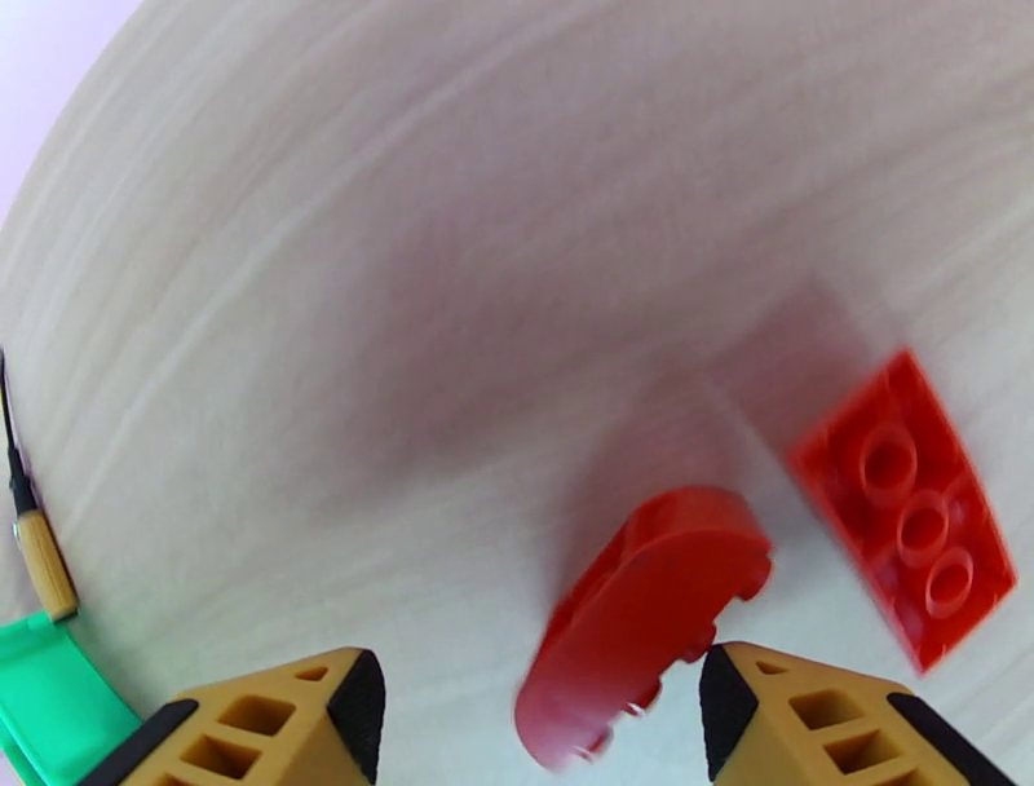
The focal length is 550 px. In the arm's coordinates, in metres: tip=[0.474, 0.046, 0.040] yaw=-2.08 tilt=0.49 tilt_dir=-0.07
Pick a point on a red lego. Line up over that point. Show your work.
Red lego: at (884, 468)
Spot straight below the gripper: (546, 672)
Gap right in the image ~ 0.063 m
Gap up in the image ~ 0.037 m
Image right, in the arm's axes = (cos(yaw), sin(yaw)) = (cos(-2.08), sin(-2.08)) = (-0.487, -0.873)
Image up, in the arm's axes = (-sin(yaw), cos(yaw)) = (0.873, -0.487)
Move = gap right * image right + gap up * image up = 0.063 * (-0.487, -0.873) + 0.037 * (0.873, -0.487) = (0.002, -0.073) m
Goal = tip + move = (0.474, 0.046) + (0.002, -0.073) = (0.476, -0.027) m
Distance to move = sqrt(0.002**2 + (-0.073)**2) = 0.073 m
Lined up already (within 0.02 m)? 0.073 >= 0.02, so no
